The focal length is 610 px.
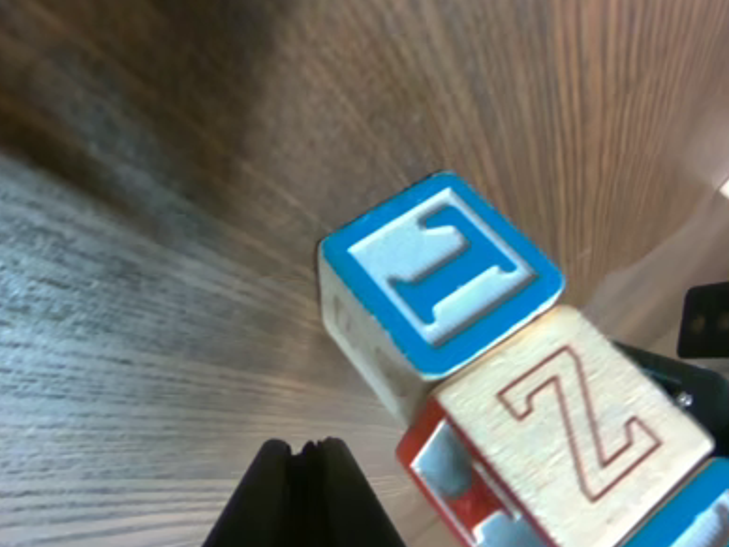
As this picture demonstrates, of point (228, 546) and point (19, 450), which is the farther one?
point (19, 450)

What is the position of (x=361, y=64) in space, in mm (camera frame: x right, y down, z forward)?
(0, -27, 78)

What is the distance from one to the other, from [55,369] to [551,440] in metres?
0.071

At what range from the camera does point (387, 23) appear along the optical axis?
76mm

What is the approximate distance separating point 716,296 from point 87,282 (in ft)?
1.069

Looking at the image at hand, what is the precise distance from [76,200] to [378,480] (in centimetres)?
29.4

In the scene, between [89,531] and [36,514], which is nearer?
[36,514]

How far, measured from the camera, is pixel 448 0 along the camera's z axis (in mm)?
80

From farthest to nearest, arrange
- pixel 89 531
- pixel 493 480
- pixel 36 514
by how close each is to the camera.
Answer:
pixel 89 531, pixel 36 514, pixel 493 480

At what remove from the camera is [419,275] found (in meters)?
0.101

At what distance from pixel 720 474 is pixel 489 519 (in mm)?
32

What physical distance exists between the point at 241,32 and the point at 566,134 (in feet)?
0.319

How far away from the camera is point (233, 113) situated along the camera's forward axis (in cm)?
7.0

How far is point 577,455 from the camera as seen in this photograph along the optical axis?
0.087 metres

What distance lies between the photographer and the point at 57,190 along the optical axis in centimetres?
6.2

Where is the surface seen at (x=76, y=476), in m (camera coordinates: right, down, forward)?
(-0.055, 0.039, 0.112)

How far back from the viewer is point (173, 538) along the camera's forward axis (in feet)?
0.597

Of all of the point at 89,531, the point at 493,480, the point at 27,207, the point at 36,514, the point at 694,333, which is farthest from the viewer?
the point at 694,333

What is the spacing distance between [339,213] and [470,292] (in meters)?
0.025

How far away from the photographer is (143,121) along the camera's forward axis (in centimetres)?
6.2

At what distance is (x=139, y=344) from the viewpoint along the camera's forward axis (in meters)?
0.093

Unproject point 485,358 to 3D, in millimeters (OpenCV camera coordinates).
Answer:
(18, 13, 95)

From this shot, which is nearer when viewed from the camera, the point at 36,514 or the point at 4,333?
the point at 4,333
